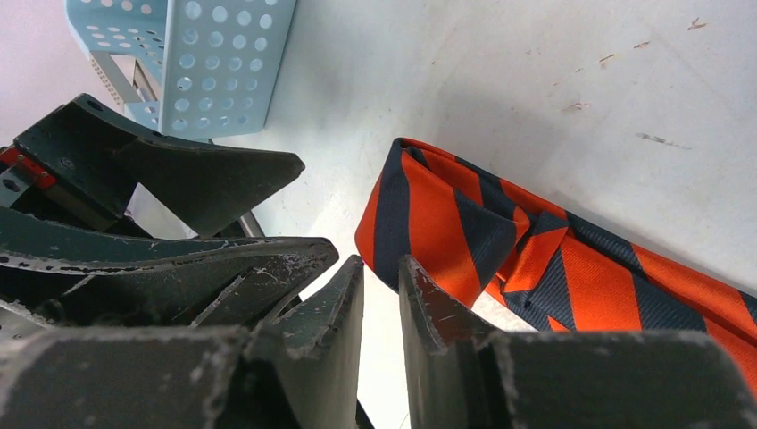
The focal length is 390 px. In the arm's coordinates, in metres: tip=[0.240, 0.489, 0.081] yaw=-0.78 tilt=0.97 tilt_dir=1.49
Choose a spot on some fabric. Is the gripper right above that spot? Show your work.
Fabric: at (495, 241)
Where the gripper would land: (391, 257)
Gap right in the picture ≈ 0.035 m
Gap up in the picture ≈ 0.009 m
Picture right, in the arm's axes = (cos(yaw), sin(yaw)) = (cos(-0.78), sin(-0.78)) = (0.711, -0.703)
Picture up, in the arm's axes = (-sin(yaw), cos(yaw)) = (0.703, 0.711)
Move = gap right × picture right + gap up × picture up = 0.035 × (0.711, -0.703) + 0.009 × (0.703, 0.711) = (0.031, -0.018) m
Target = tip + move = (0.240, 0.489) + (0.031, -0.018) = (0.271, 0.471) m
Distance to move = √(0.031² + (-0.018)²) = 0.036 m
Lined up (within 0.02 m)? 0.036 ≥ 0.02, so no
